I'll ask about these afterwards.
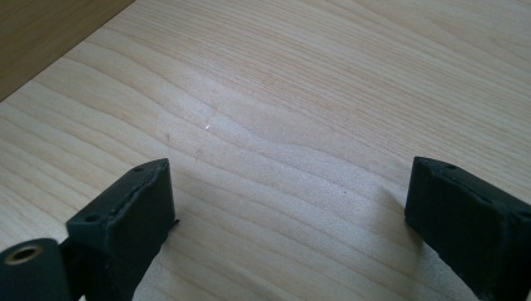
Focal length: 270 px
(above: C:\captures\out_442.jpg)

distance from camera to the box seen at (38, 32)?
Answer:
The box seen at (38, 32) is at a depth of 4.9 in.
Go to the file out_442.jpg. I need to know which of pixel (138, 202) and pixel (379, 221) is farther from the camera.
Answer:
Of pixel (138, 202) and pixel (379, 221), the more remote from the camera is pixel (379, 221).
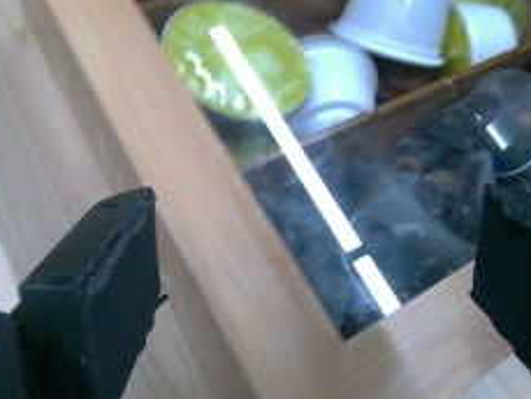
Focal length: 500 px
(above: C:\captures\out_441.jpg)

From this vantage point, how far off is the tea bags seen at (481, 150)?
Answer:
The distance between the lens and the tea bags seen at (481, 150) is 7.2 in.
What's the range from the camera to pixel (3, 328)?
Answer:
The z-distance from the camera to pixel (3, 328) is 2.6 in.
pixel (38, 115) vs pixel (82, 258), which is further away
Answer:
When pixel (38, 115) and pixel (82, 258) are compared by camera distance, the farther is pixel (38, 115).
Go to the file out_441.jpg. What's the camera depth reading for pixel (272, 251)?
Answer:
Pixel (272, 251) sits 5.2 in from the camera.
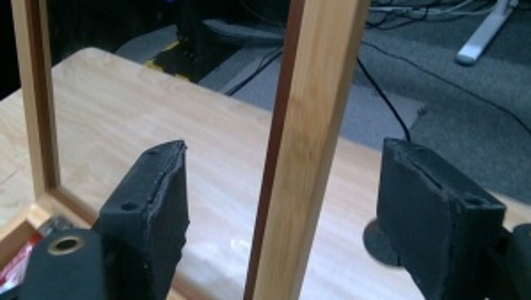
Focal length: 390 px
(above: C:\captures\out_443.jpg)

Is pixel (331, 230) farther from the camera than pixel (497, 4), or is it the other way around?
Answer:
Between pixel (497, 4) and pixel (331, 230), the one that lies farther from the camera is pixel (497, 4).
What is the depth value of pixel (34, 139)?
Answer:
The camera sees pixel (34, 139) at a depth of 10.7 in.
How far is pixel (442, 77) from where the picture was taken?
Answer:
In camera coordinates, pixel (442, 77) has a depth of 58.0 in.
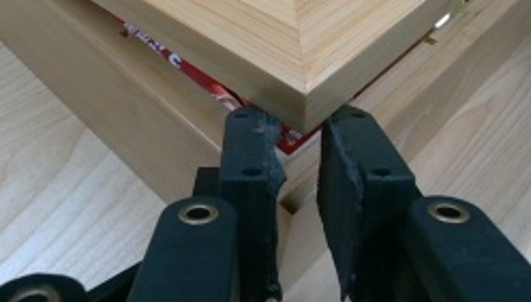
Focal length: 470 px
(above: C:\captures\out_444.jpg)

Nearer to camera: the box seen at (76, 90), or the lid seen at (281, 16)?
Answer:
In the depth comparison of the box seen at (76, 90) and the lid seen at (281, 16), the closer one is the lid.
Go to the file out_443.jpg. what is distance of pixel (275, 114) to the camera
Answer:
The scene depth at pixel (275, 114) is 5.8 in.
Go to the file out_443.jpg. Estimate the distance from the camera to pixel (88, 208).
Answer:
The scene depth at pixel (88, 208) is 10.7 in.
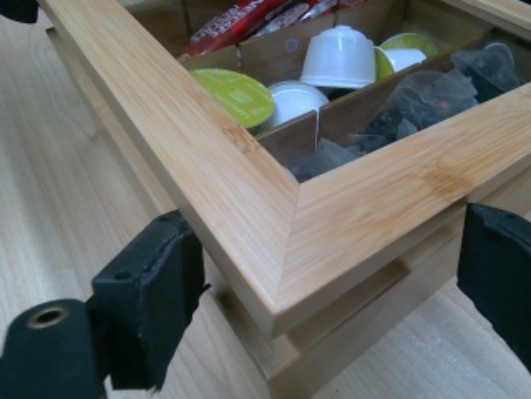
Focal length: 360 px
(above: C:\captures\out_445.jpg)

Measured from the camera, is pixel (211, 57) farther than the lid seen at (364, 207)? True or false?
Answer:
True.
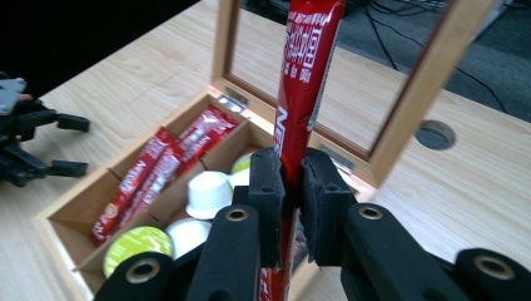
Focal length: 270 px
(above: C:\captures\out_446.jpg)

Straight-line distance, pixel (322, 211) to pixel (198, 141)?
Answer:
A string stretched from pixel (322, 211) to pixel (198, 141) would measure 10.0 in.
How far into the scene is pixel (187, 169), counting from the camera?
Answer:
The camera is separated from pixel (187, 169) by 10.8 in.
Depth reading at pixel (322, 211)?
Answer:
In this image, the depth of pixel (322, 211) is roughly 3.0 in.
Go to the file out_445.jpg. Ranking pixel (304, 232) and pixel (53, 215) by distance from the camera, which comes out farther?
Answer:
From the camera's viewpoint, the farther of pixel (304, 232) and pixel (53, 215) is pixel (53, 215).
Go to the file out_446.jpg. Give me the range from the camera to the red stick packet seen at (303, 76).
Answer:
The image puts the red stick packet seen at (303, 76) at a depth of 3.2 in.
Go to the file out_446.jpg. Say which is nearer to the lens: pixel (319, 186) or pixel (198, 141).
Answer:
When pixel (319, 186) and pixel (198, 141) are compared by distance to the camera, the closer is pixel (319, 186).
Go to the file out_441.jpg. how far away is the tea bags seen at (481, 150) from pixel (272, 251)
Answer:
The direct distance between pixel (272, 251) and the tea bags seen at (481, 150) works out to 3.8 in.
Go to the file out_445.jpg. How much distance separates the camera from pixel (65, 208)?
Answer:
From the lens, pixel (65, 208) is about 8.9 in away.
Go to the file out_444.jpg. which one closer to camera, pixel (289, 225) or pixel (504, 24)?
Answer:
Of pixel (289, 225) and pixel (504, 24), the one in front from the camera's view is pixel (289, 225).
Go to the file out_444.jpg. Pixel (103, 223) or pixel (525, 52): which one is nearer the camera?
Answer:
For pixel (103, 223) versus pixel (525, 52), closer to the camera is pixel (103, 223).
